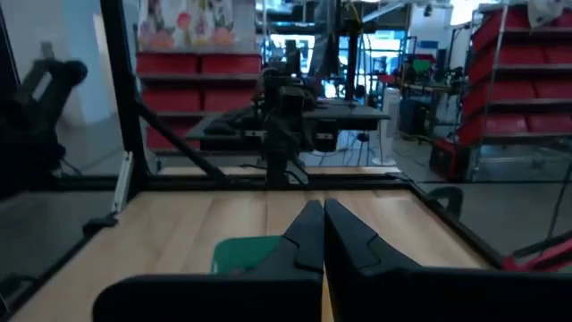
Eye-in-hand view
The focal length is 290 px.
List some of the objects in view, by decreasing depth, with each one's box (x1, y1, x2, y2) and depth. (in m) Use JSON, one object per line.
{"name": "green container", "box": [412, 59, 432, 73], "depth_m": 4.865}
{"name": "red storage bin", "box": [457, 114, 528, 146], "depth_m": 3.114}
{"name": "red black box", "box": [430, 139, 470, 182], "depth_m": 3.086}
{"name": "red storage bin", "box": [527, 114, 572, 133], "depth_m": 3.051}
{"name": "red storage bin", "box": [462, 80, 535, 117], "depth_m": 3.008}
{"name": "red storage bin", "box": [535, 80, 572, 99], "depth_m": 2.919}
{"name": "red storage bin", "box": [468, 44, 546, 85], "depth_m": 2.713}
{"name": "metal shelving rack", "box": [456, 0, 572, 181], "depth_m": 2.630}
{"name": "red storage bin", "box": [473, 7, 530, 52], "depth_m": 2.589}
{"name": "red storage bin", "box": [205, 89, 255, 112], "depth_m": 2.583}
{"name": "red storage bin", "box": [142, 88, 201, 112], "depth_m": 2.483}
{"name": "metal shelving rack", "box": [135, 0, 260, 157], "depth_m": 2.482}
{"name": "red storage bin", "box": [202, 55, 261, 74], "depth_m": 2.447}
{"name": "red storage bin", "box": [137, 53, 198, 74], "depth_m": 2.356}
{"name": "floral picture", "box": [138, 0, 236, 49], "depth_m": 2.225}
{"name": "green container", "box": [211, 236, 281, 275], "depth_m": 0.460}

